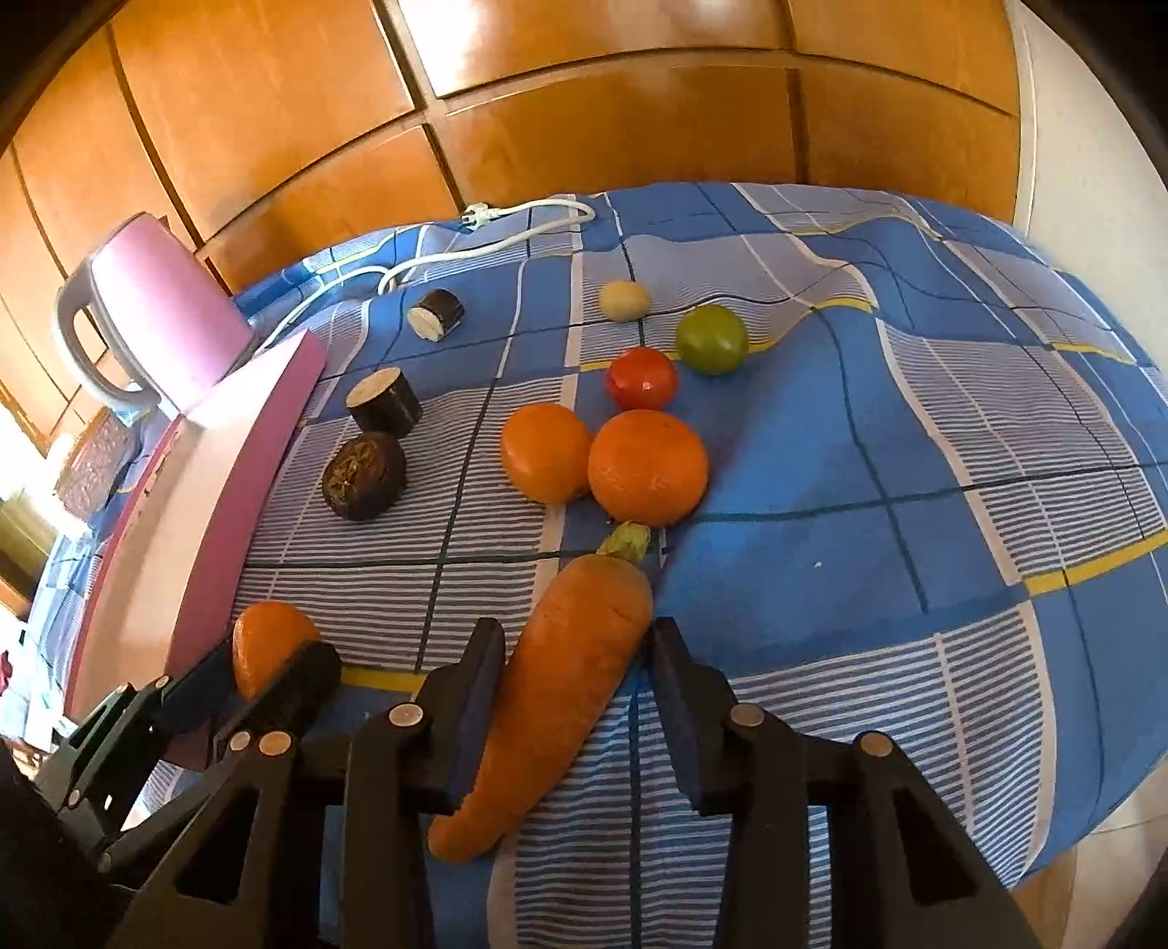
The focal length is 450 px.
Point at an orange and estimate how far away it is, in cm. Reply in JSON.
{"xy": [647, 463], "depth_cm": 13.3}
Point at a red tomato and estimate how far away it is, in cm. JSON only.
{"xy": [642, 377], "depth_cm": 17.4}
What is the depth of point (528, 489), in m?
0.157
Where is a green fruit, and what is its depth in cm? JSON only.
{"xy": [712, 334], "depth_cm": 17.7}
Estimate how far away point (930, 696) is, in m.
0.089
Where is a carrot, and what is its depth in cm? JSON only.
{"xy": [585, 627], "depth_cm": 10.8}
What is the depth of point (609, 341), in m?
0.228
